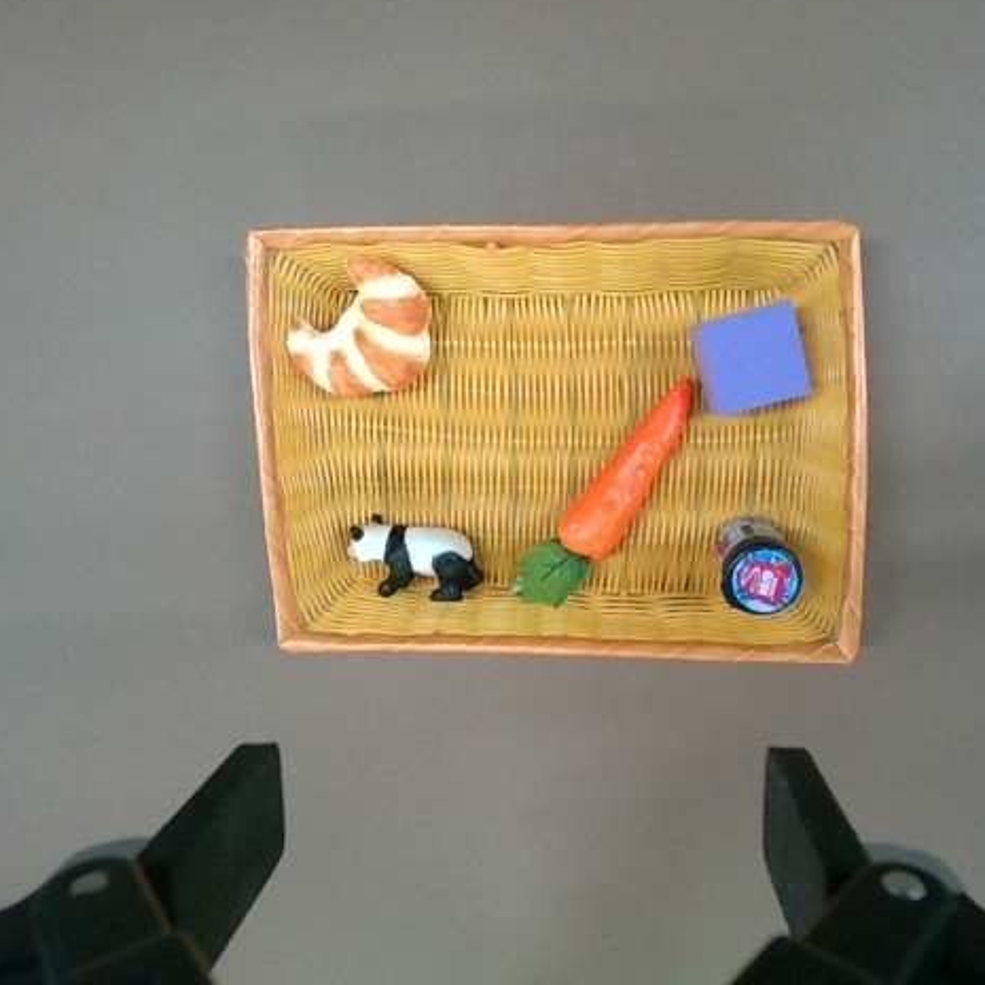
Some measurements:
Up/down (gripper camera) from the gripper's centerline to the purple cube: Up
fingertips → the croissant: 43.2 cm
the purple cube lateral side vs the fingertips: Right
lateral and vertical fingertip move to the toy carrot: Right 2.3 cm, up 0.1 cm
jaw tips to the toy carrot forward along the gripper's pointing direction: 40.0 cm
